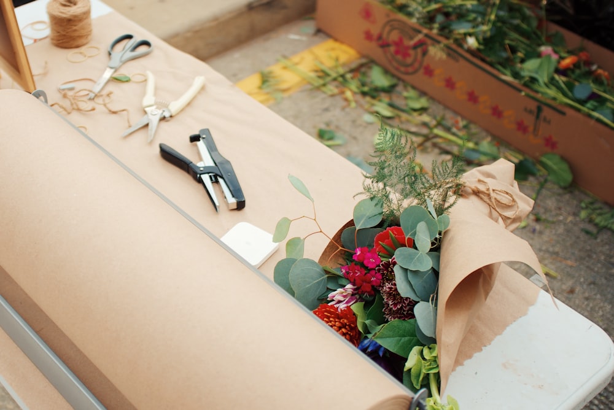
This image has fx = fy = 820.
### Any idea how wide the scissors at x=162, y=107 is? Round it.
Looks like 10 cm.

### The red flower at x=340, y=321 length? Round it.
About 7 cm.

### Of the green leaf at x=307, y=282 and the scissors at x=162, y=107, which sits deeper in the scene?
It would be the scissors.

